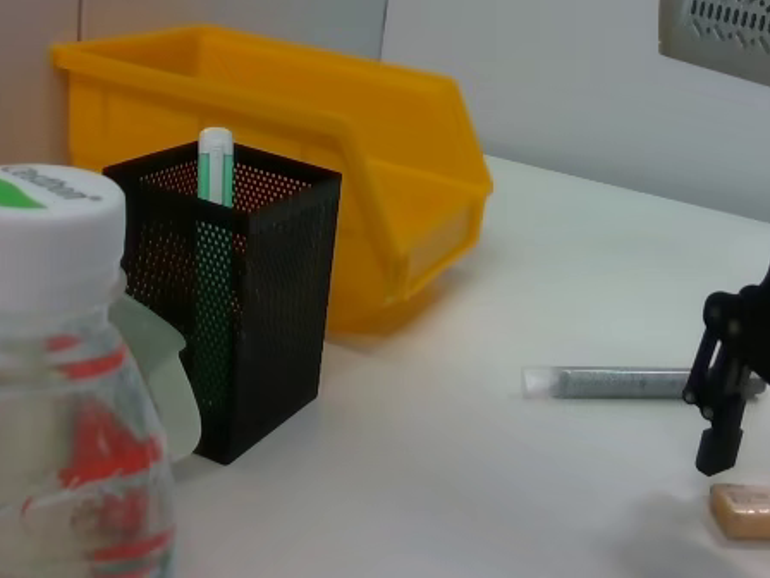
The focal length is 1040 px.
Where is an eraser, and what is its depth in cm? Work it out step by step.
Pixel: (758, 516)
Edges: (756, 541), (758, 486)
Size in the image = sqrt((758 - 756)**2 + (541 - 486)**2) = 55 px
Real size ~ 2.2 cm
Distance = focal length * real size / size in the image = 1040 * 2.2 / 55 = 41.6 cm
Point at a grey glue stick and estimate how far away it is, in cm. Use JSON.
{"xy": [631, 382], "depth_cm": 51.8}
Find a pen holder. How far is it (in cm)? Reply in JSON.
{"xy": [227, 295], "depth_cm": 40.2}
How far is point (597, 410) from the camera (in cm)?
50.8
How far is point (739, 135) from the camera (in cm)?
87.6
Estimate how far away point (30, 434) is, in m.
0.19
